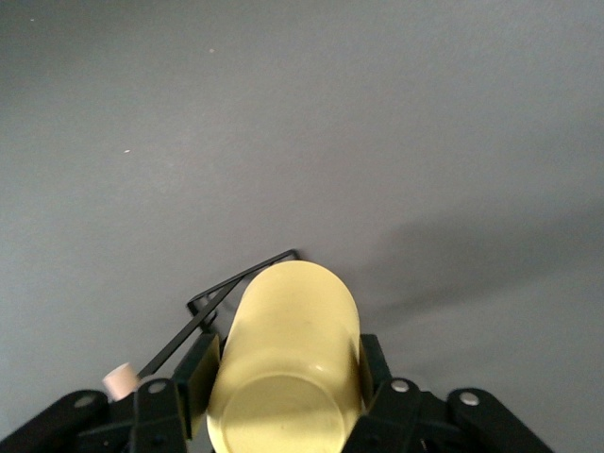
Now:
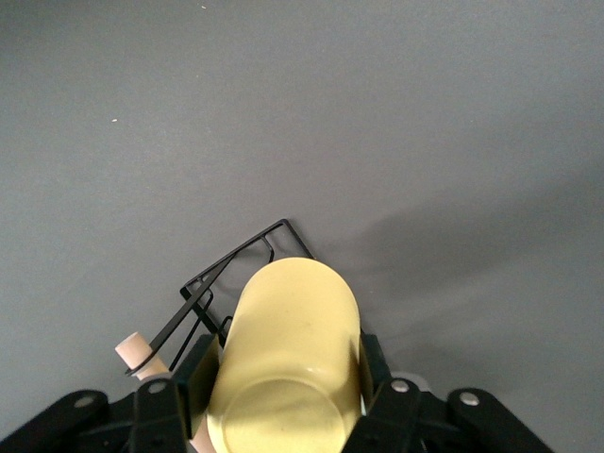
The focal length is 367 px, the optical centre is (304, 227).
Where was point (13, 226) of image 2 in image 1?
[34, 243]
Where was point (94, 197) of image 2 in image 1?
[106, 221]
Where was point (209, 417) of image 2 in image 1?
moved
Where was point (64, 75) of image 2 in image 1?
[82, 107]
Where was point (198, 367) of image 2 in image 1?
on the gripper
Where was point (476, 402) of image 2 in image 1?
on the gripper
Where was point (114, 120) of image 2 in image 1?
[126, 151]
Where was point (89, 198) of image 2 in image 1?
[101, 222]
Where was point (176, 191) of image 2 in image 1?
[180, 219]
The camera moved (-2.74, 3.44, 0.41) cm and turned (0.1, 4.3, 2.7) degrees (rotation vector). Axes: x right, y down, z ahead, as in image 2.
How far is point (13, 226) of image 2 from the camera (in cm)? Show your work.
Match in image 1: (34, 243)
Lens distortion: small
With the camera's turn undone = (34, 243) rotated by (-0.1, -4.3, -2.7) degrees = (-10, 259)
Disparity in y = 259 - 226 = 33 px
Pixels from centre = 259 - 227 = 32 px
Depth = (focal length × move down - pixels from centre × move ahead) / disparity = (367 × 3.44 - 32 × 0.41) / 33 = (1262.48 - 13.12) / 33 = 1249.36 / 33 = 37.9 cm
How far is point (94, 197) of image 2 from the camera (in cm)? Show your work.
Match in image 1: (106, 221)
Lens distortion: small
With the camera's turn undone = (106, 221) rotated by (-0.1, -4.3, -2.7) degrees = (69, 232)
Disparity in y = 232 - 197 = 35 px
Pixels from centre = 232 - 227 = 5 px
Depth = (focal length × move down - pixels from centre × move ahead) / disparity = (367 × 3.44 - 5 × 0.41) / 35 = (1262.48 - 2.05) / 35 = 1260.43 / 35 = 36.0 cm
